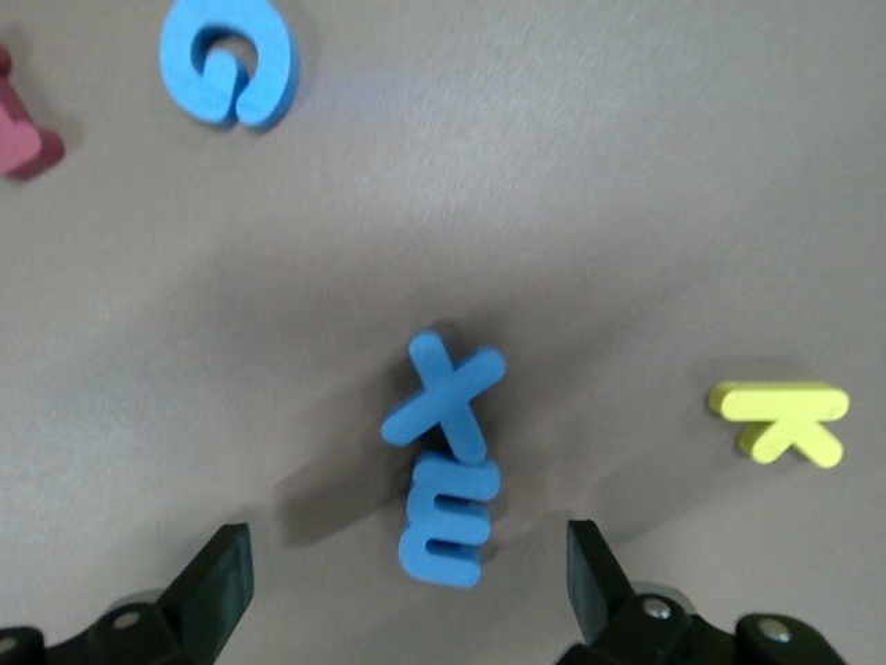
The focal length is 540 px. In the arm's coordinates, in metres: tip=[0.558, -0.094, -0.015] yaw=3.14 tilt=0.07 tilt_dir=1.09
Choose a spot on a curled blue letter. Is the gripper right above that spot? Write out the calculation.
Curled blue letter: pixel (211, 86)
Where the gripper would land: (410, 529)
Error right in the image ≈ -0.044 m
Error up in the image ≈ 0.124 m
Image right, in the arm's axes = (cos(yaw), sin(yaw)) = (cos(3.14), sin(3.14)) = (-1.000, 0.002)
Image up, in the arm's axes = (-sin(yaw), cos(yaw)) = (-0.002, -1.000)
Move = error right × image right + error up × image up = -0.044 × (-1.000, 0.002) + 0.124 × (-0.002, -1.000) = (0.044, -0.124) m
Goal = tip + move = (0.558, -0.094) + (0.044, -0.124) = (0.602, -0.218) m
Distance to move = √(0.044² + (-0.124)²) = 0.132 m
Lined up (within 0.02 m)? 0.132 ≥ 0.02, so no
